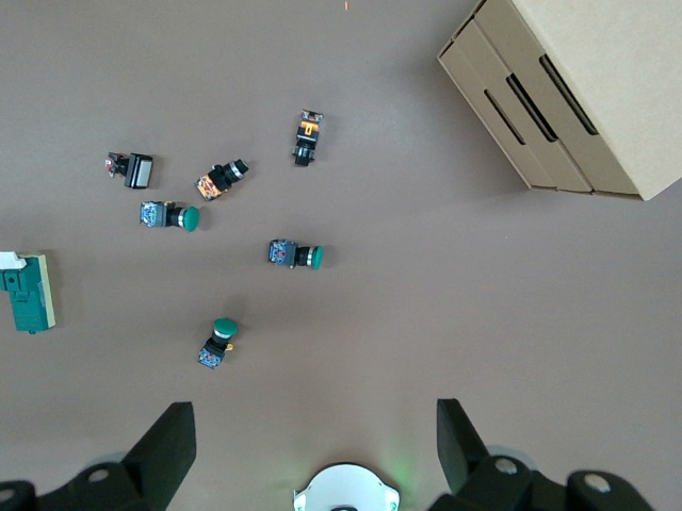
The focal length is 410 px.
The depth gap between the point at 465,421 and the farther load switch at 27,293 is 0.503 m.
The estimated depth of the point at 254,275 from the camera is 0.662 m.
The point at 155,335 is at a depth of 0.685 m.
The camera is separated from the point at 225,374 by 0.699 m.
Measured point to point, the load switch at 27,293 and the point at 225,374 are 0.329 m apart.
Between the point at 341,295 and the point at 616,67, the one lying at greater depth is the point at 341,295.
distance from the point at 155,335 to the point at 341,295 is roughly 0.320 m
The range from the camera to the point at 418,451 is 0.729 m.
